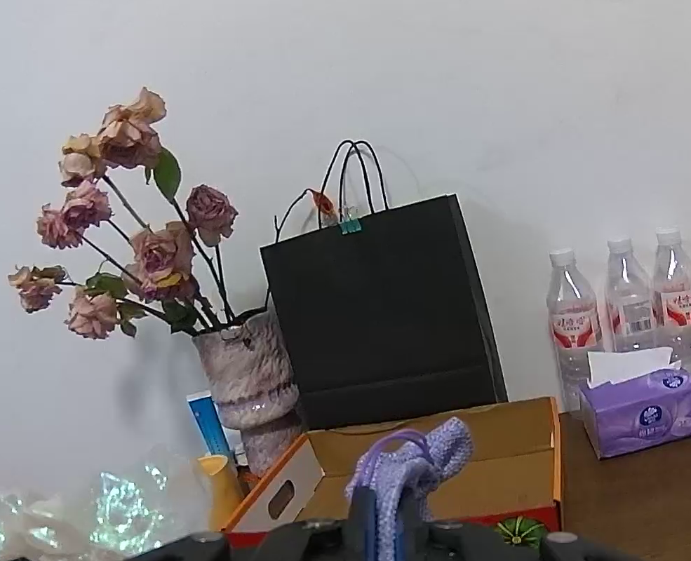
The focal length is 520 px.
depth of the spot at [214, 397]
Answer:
Approx. 73.3 centimetres
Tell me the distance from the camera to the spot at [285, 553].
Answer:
Approx. 8.0 centimetres
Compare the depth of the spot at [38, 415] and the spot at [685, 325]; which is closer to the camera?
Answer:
The spot at [685, 325]
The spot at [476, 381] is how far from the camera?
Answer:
Approx. 59.6 centimetres
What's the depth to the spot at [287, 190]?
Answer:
Approx. 77.1 centimetres
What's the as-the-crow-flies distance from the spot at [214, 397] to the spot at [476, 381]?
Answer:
Approx. 37.8 centimetres
